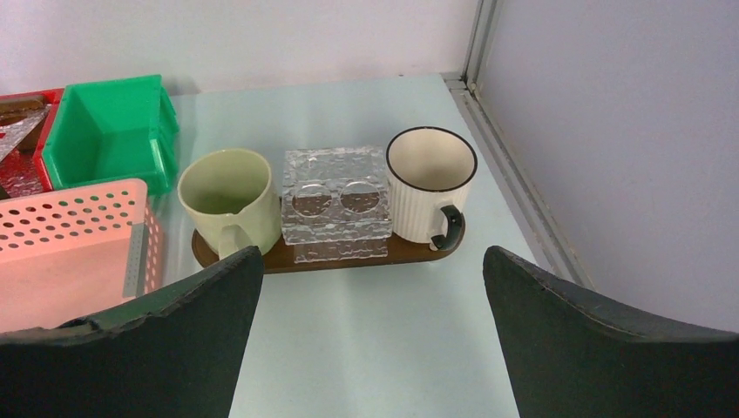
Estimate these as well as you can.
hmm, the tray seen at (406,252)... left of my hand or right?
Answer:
right
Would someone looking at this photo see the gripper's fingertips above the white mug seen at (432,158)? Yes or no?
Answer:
no
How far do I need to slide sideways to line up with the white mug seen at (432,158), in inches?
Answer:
right: 2.5 inches
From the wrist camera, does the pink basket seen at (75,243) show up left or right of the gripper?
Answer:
left
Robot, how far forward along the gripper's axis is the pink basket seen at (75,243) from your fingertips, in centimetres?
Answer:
15.9 centimetres
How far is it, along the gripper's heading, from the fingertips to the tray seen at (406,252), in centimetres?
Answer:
14.1 centimetres
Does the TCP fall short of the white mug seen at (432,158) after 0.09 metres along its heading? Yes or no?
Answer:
yes
